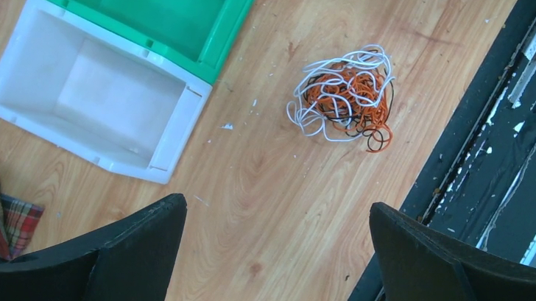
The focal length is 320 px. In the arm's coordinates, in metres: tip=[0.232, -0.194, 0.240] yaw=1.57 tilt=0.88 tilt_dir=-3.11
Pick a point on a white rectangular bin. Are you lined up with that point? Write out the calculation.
White rectangular bin: at (93, 93)
Spot straight below the gripper: (285, 182)
Offset right in the image ≈ -0.230 m
Offset up in the image ≈ 0.101 m
Image right, in the arm's axes = (cos(yaw), sin(yaw)) = (cos(1.57), sin(1.57)) = (0.001, 1.000)
Image up, in the arm's axes = (-sin(yaw), cos(yaw)) = (-1.000, 0.001)
Move = offset right × image right + offset up × image up = -0.230 × (0.001, 1.000) + 0.101 × (-1.000, 0.001) = (-0.101, -0.230) m
Goal = tip + move = (0.232, -0.194) + (-0.101, -0.230) = (0.131, -0.424) m
Length of the move = √((-0.101)² + (-0.230)²) = 0.251 m
Lined up (within 0.02 m)? 0.251 ≥ 0.02, so no
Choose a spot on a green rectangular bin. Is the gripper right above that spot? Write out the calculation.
Green rectangular bin: at (182, 19)
Spot straight below the gripper: (285, 182)
Offset right in the image ≈ -0.125 m
Offset up in the image ≈ 0.189 m
Image right, in the arm's axes = (cos(yaw), sin(yaw)) = (cos(1.57), sin(1.57)) = (0.001, 1.000)
Image up, in the arm's axes = (-sin(yaw), cos(yaw)) = (-1.000, 0.001)
Move = offset right × image right + offset up × image up = -0.125 × (0.001, 1.000) + 0.189 × (-1.000, 0.001) = (-0.189, -0.125) m
Goal = tip + move = (0.232, -0.194) + (-0.189, -0.125) = (0.043, -0.319) m
Length of the move = √((-0.189)² + (-0.125)²) = 0.227 m
Lined up (within 0.02 m)? 0.227 ≥ 0.02, so no
